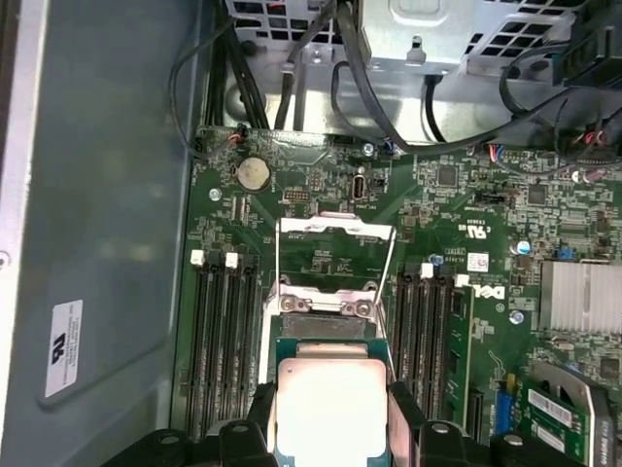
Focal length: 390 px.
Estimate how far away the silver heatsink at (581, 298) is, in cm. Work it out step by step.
True span ≈ 4.1 cm
Opposite edges: (580, 331), (584, 264)
Span in the image = sqrt((584 - 580)^2 + (331 - 264)^2) = 67 px
Distance from the camera = focal length * true span / span in the image = 390 * 4.1 / 67 = 23.9 cm
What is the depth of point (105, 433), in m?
0.17
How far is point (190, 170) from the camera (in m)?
0.24
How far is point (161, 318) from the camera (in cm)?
21.9
